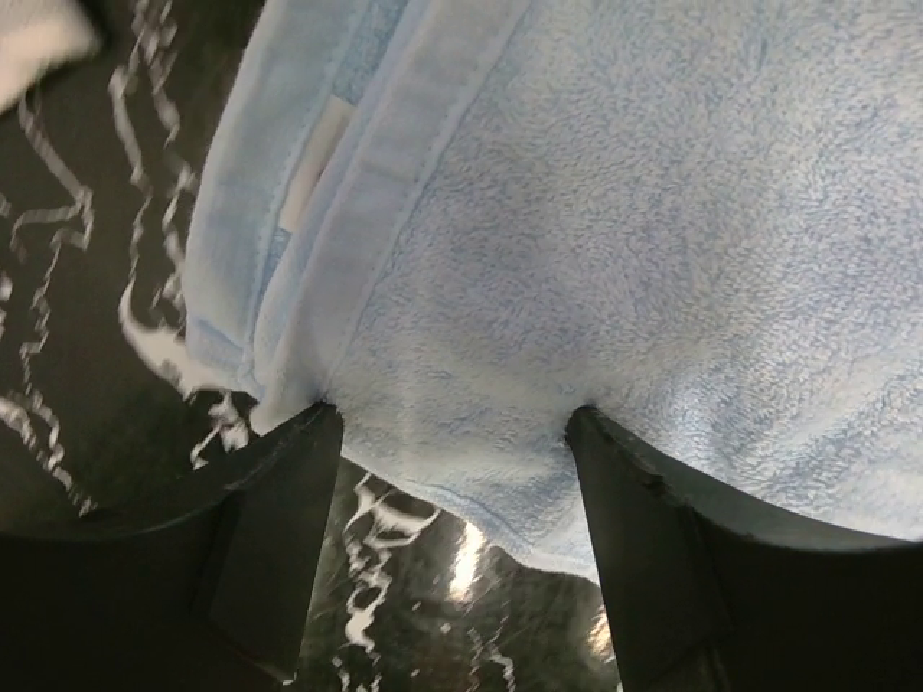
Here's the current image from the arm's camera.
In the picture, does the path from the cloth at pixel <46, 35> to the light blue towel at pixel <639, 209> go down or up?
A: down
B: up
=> A
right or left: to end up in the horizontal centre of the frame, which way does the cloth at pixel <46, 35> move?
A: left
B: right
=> B
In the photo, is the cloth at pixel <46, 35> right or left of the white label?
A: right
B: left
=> B
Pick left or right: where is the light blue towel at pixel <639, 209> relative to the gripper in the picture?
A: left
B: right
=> B
